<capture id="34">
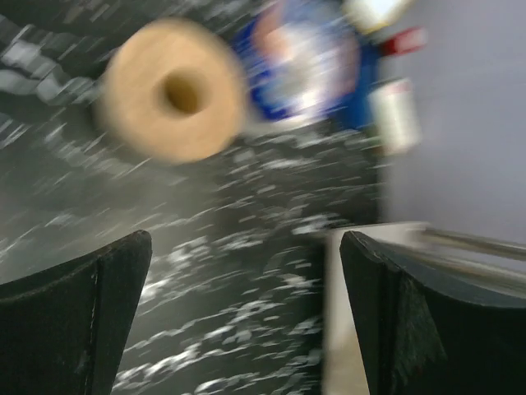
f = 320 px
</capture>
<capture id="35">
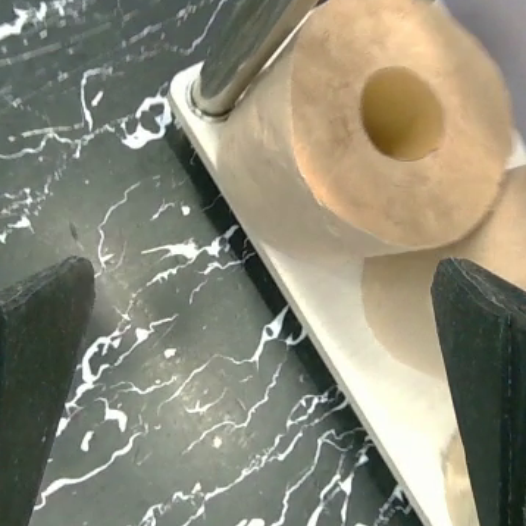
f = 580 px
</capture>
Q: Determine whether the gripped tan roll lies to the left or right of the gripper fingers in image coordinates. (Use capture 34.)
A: left
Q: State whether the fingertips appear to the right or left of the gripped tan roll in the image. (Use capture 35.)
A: left
